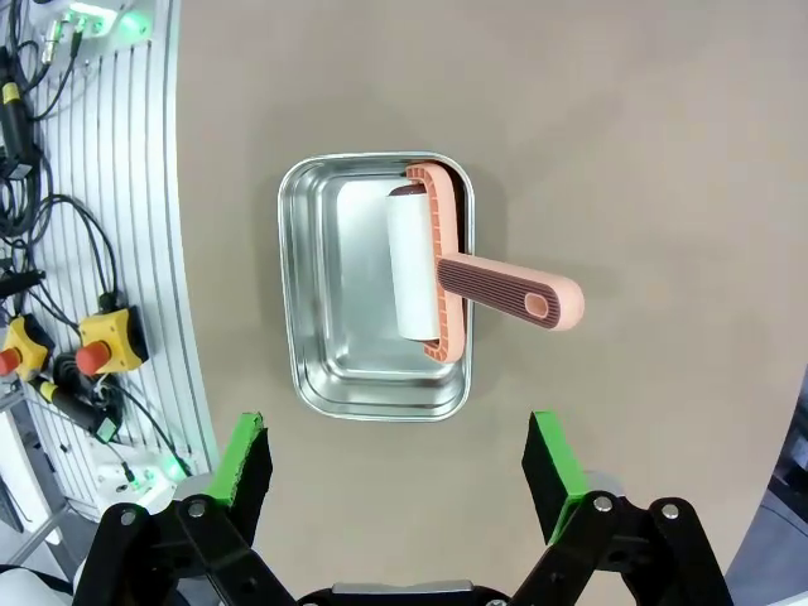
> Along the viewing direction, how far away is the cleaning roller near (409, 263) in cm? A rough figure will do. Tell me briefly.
Somewhere near 30 centimetres.
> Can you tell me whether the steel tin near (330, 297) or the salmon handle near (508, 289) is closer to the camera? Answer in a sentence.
The salmon handle is in front.
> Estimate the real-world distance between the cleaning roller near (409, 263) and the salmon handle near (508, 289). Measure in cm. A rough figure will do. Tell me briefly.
Straight line: 10 centimetres.
